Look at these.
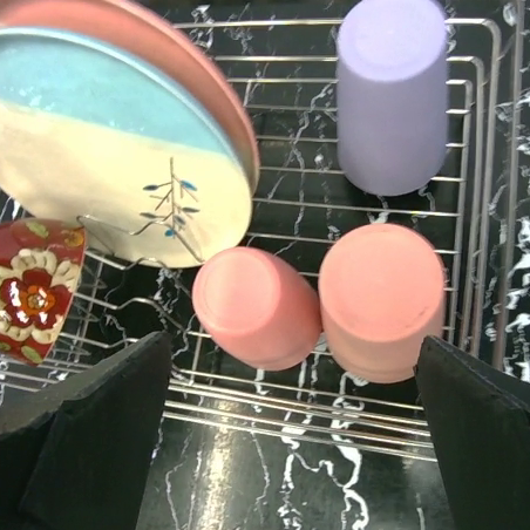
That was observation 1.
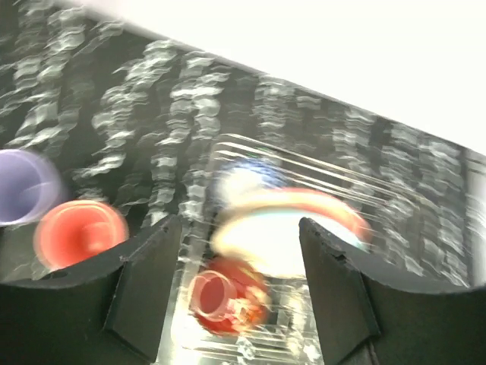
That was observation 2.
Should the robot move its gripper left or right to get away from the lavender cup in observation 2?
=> right
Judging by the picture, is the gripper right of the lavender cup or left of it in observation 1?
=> left
